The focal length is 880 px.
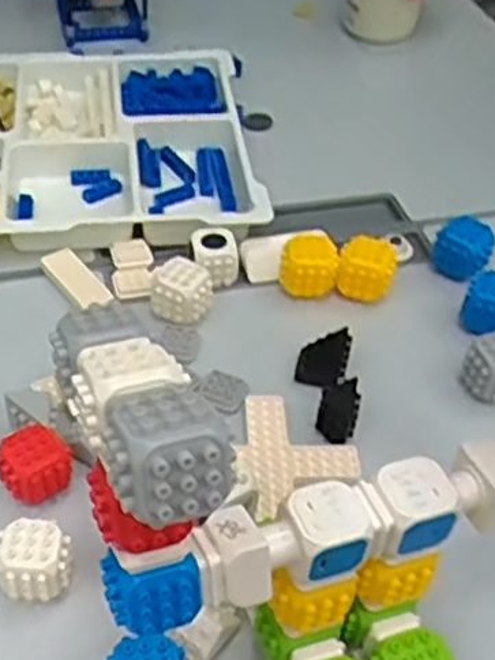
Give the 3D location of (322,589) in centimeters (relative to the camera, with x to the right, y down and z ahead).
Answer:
(3.2, 11.1, 36.6)

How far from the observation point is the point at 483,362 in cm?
54.9

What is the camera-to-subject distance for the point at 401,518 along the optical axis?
1.155 ft

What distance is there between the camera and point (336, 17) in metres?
0.960

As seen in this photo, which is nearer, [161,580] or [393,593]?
[161,580]

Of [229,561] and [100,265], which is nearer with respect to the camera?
[229,561]

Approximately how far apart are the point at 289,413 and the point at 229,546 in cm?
22.3

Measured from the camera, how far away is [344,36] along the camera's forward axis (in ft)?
3.166

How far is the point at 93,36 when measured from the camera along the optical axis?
2.915 ft

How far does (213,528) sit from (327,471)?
0.575 ft

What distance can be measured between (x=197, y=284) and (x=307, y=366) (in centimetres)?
9.0

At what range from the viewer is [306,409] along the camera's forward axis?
549 mm

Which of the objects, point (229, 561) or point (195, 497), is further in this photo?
point (229, 561)

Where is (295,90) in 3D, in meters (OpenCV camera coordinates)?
(0.052, -0.270, 1.080)

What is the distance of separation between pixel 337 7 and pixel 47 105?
1.102ft

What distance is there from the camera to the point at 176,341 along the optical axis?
22.64 inches

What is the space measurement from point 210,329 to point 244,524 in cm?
26.2

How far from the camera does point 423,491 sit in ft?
1.185

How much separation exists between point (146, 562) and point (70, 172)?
45.6 cm

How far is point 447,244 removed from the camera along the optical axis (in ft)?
2.100

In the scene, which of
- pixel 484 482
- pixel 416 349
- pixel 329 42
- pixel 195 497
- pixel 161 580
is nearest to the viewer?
pixel 195 497

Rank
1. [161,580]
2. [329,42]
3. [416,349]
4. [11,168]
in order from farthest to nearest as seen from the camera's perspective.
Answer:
[329,42] → [11,168] → [416,349] → [161,580]

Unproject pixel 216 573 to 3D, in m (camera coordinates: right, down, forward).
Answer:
(-0.012, 0.094, 0.329)
